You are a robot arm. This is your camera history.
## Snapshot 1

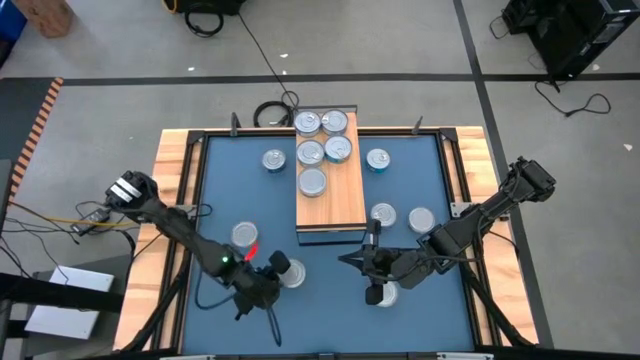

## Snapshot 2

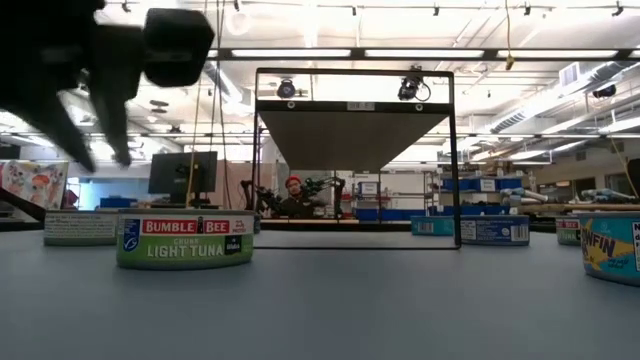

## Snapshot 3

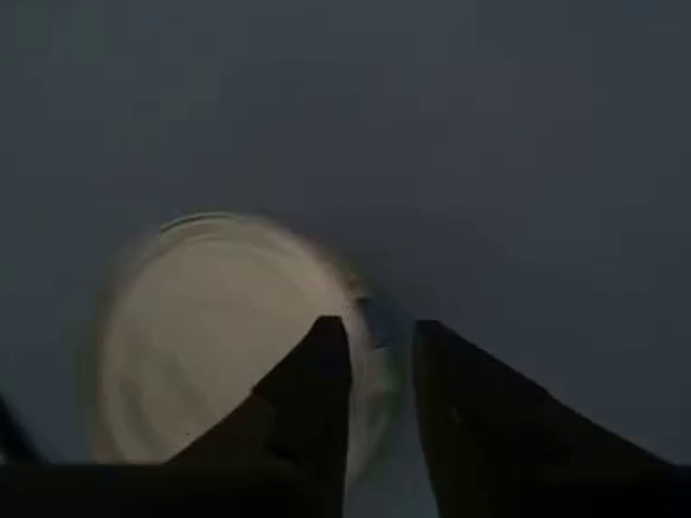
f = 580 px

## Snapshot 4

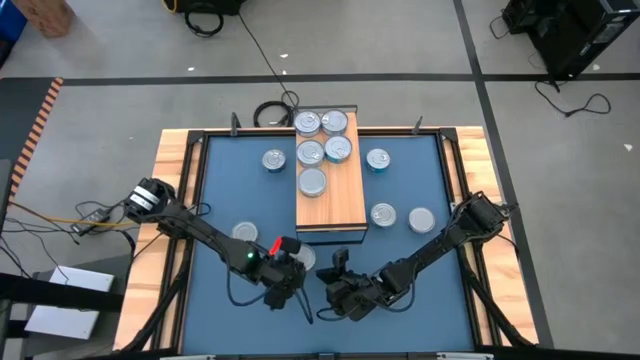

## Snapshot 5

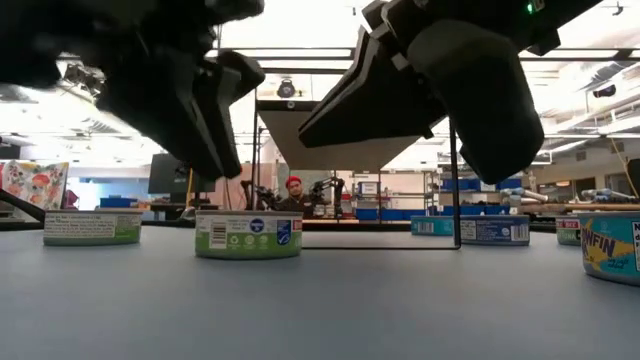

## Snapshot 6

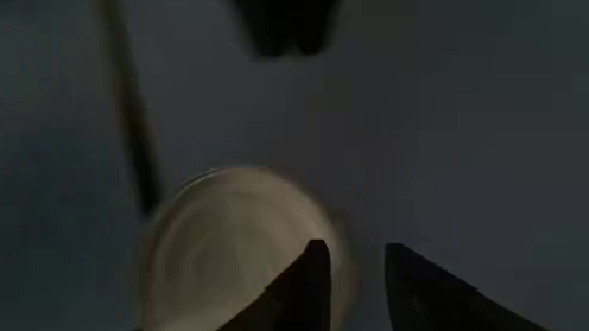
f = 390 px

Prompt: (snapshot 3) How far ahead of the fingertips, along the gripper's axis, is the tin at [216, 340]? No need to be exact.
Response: 3 cm

